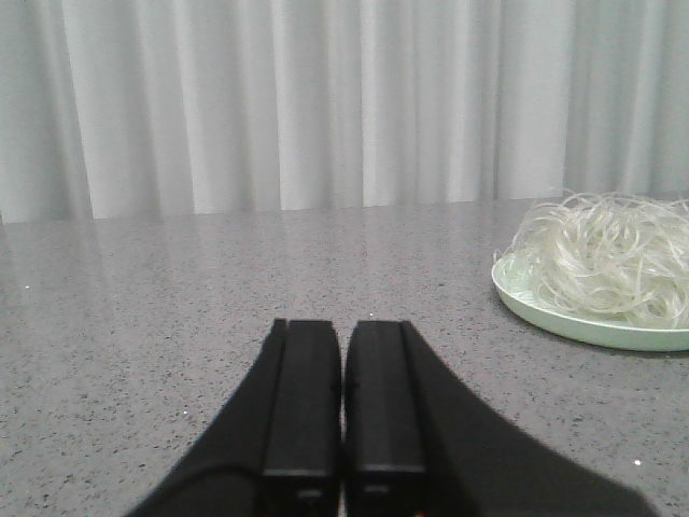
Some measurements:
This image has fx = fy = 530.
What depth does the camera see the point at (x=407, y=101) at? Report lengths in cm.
Approx. 78.5 cm.
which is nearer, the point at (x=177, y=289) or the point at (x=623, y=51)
The point at (x=177, y=289).
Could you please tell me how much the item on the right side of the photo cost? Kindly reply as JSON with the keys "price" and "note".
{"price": null, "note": "The price can't be told from the photo."}
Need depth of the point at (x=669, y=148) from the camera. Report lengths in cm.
Approx. 81.2 cm.
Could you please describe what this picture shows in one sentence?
A dark gripper reaches over a speckled grey surface, with a heap of pale, translucent strands on a light green plate at the right and a white pleated curtain-like backdrop behind.
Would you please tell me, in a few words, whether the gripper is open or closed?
Closed, or very nearly so.
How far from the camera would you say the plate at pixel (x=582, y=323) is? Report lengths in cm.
Approx. 34.6 cm.
